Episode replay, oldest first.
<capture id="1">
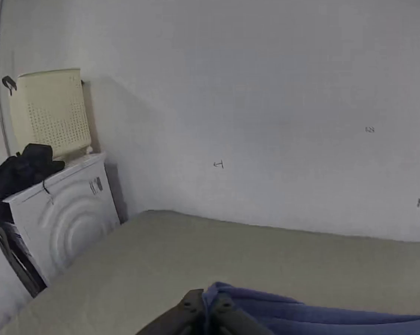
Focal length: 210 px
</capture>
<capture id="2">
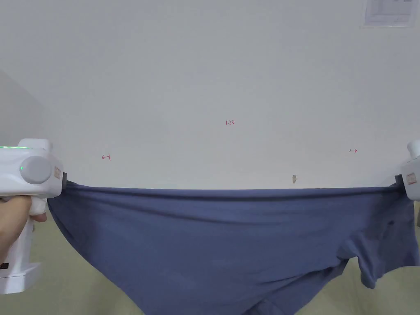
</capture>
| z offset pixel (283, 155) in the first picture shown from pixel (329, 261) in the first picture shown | 8.0 in |
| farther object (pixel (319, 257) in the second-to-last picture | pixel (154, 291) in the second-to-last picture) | pixel (319, 257) in the second-to-last picture |
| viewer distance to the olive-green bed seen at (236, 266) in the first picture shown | 25.9 in |
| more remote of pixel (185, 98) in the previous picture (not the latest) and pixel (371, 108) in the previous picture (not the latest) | pixel (185, 98) in the previous picture (not the latest) |
